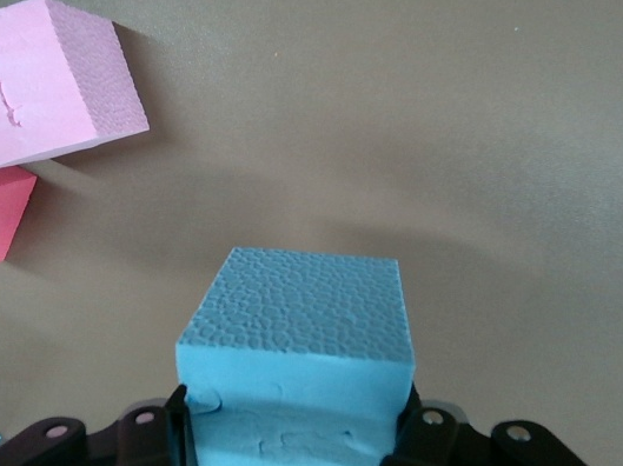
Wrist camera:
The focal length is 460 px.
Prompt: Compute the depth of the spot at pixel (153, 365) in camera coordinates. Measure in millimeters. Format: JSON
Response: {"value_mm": 298}

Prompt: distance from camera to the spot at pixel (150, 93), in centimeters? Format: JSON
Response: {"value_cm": 25}

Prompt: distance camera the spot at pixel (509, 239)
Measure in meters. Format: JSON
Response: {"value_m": 0.27}

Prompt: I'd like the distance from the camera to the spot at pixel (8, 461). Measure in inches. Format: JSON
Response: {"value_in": 4}

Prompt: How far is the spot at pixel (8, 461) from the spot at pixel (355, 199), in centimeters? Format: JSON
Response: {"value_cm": 20}

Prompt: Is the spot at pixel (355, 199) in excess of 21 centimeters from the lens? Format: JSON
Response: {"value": true}

